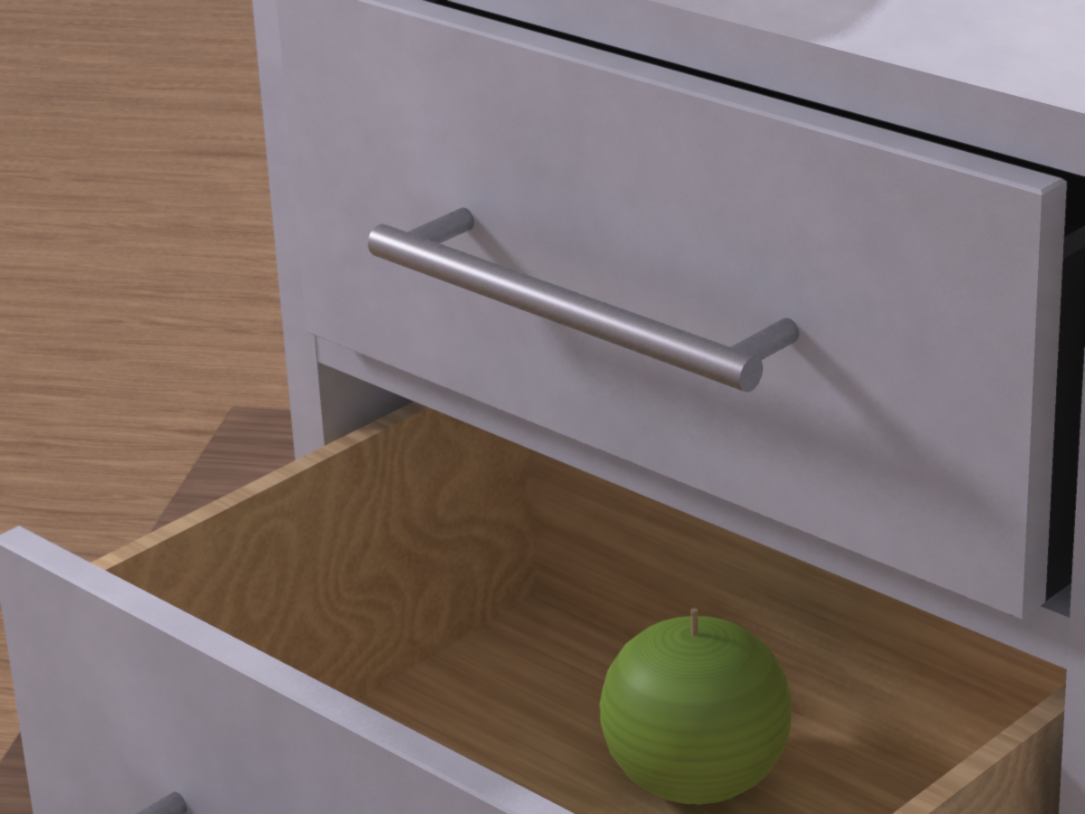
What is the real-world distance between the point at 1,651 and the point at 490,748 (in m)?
1.781

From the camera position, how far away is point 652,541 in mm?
1061

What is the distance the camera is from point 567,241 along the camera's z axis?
877 millimetres

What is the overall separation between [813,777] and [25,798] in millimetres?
301

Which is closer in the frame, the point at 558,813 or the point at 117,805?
the point at 558,813

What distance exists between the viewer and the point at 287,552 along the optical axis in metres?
1.006

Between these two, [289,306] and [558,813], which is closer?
[558,813]

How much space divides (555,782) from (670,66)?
0.290 meters

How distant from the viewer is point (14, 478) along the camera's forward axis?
3048 mm

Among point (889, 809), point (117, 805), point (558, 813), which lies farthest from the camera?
point (889, 809)

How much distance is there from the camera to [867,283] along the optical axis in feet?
2.604

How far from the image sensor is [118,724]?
89.7 centimetres

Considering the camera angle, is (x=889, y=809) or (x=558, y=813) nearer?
(x=558, y=813)

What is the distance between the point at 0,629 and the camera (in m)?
2.762

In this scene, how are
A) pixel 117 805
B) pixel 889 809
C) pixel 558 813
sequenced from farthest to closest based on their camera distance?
1. pixel 889 809
2. pixel 117 805
3. pixel 558 813

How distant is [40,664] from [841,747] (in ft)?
0.983

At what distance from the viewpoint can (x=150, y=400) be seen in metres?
3.207

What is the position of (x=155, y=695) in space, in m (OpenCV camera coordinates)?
(-0.124, 0.092, 0.874)

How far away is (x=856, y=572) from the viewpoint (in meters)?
0.858

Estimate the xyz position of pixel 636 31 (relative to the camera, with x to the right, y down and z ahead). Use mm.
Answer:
(29, -115, 838)

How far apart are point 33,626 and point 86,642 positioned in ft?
0.097

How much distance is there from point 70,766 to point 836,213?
0.335 meters

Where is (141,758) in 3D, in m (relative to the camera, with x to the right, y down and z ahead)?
(-0.131, 0.115, 0.895)
